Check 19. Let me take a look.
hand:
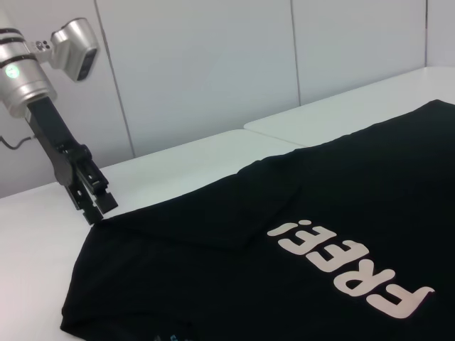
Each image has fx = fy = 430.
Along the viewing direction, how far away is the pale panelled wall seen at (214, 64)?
About 90 centimetres.

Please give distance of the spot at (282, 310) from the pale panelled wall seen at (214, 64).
About 65 centimetres.

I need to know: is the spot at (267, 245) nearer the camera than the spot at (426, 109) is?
Yep.

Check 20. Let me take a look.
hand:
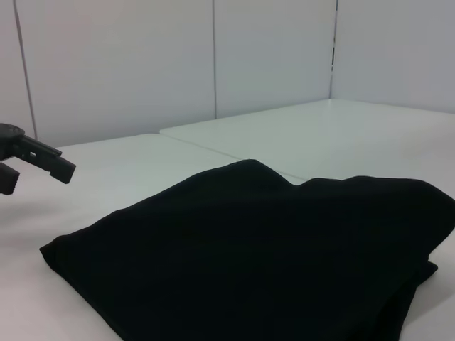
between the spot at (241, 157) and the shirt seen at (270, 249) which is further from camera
The spot at (241, 157).

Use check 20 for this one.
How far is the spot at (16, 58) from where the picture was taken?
About 77 centimetres.

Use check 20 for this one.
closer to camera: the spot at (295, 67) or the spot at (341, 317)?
The spot at (341, 317).

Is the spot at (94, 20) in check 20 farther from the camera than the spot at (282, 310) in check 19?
Yep.

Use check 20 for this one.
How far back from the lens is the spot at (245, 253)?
About 37 centimetres.

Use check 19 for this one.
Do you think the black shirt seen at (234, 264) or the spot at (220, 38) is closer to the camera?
The black shirt seen at (234, 264).

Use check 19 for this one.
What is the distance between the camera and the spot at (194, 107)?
About 91 centimetres.

